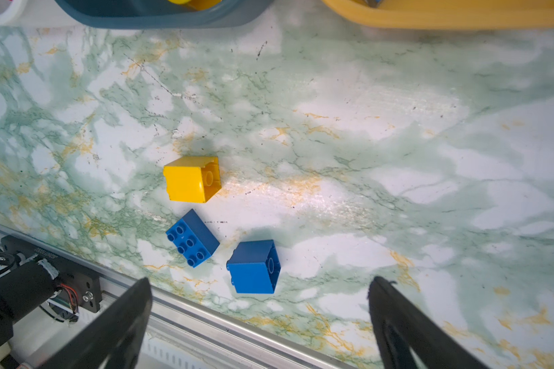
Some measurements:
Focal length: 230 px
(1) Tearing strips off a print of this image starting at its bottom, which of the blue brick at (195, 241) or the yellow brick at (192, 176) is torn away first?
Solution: the blue brick
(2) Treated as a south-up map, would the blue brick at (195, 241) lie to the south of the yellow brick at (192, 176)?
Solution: no
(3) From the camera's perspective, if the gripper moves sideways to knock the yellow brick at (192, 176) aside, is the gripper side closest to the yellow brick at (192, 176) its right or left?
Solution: left
